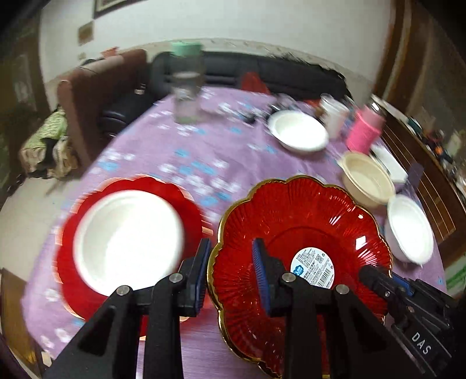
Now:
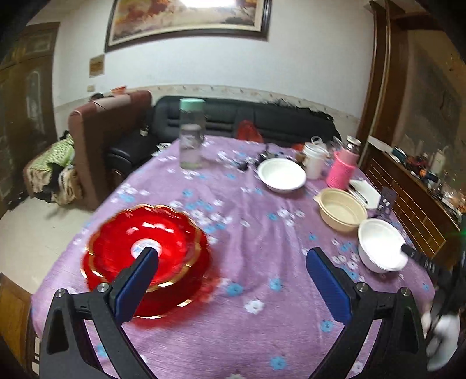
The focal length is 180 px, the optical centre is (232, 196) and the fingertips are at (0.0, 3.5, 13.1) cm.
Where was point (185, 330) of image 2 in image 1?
[183, 343]
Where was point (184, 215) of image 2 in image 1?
[174, 185]
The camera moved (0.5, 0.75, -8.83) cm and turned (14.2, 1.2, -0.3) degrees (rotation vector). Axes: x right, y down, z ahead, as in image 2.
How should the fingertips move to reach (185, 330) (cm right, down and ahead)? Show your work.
In image 1: (183, 343)
Lens distortion: too large to triangulate
Depth ≈ 18.3 cm
Right of the camera ≈ -6.2 cm
Down from the camera ≈ 17.7 cm
From the fingertips = (right, down, depth) − fingertips = (-6.2, 17.7, 18.3) − (0.0, 3.5, 13.1) = (-6.2, 14.2, 5.2) cm
Between the fingers? no
